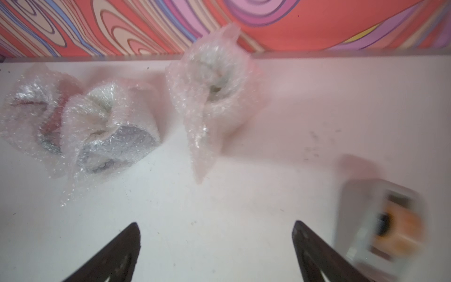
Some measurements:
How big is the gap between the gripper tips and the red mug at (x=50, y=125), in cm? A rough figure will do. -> 26 cm
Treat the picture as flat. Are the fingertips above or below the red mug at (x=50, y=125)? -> below
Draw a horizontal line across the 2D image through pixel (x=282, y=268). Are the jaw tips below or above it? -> above
